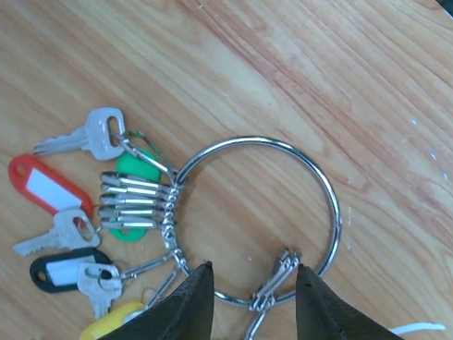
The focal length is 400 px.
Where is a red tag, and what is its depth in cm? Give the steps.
Position in the image: (40, 184)
Edge pixels: (10, 162), (73, 207)
Size in pixels = √((73 - 10)² + (207 - 162)²) = 77 px
Real size ≈ 3.9 cm
Depth = focal length × real size / size in pixels = 400 × 3.9 / 77 = 20.3 cm
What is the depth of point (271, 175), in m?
0.189
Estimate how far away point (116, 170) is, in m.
0.195
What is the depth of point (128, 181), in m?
0.188
